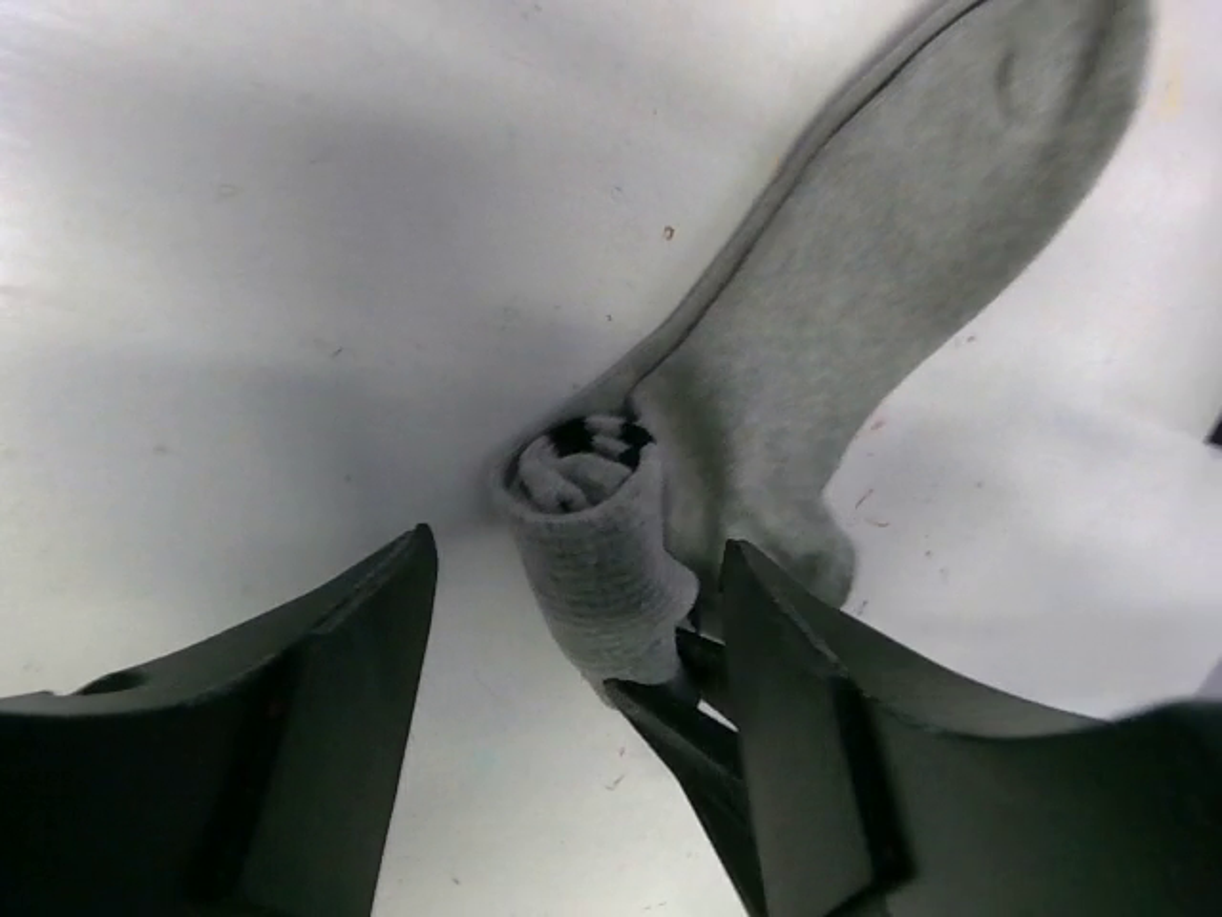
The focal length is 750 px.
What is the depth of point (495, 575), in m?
0.186
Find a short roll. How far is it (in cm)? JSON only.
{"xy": [596, 554], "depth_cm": 16.0}
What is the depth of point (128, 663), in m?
0.151
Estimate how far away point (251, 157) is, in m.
0.123
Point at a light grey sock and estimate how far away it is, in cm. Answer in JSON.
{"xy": [898, 287], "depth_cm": 20.3}
